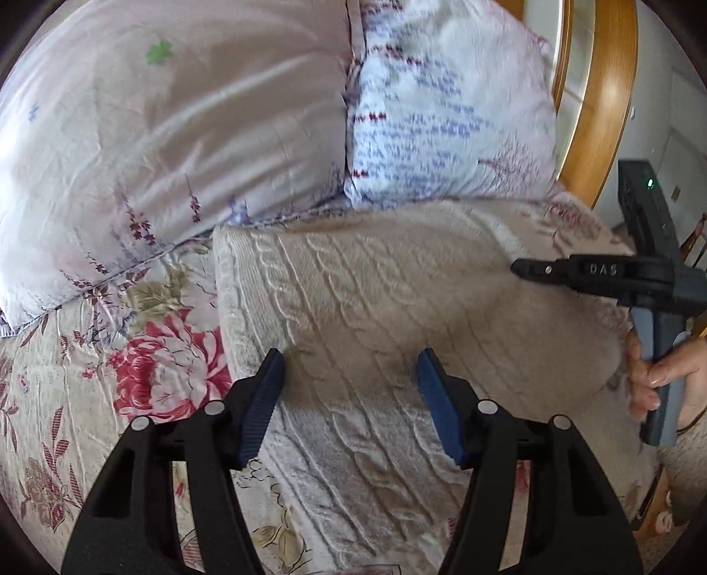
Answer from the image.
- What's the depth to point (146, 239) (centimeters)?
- 19.5 cm
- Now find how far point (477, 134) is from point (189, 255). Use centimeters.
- 35.1 cm
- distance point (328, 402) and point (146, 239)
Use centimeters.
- 22.1 cm
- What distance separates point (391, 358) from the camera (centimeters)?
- 12.0 cm
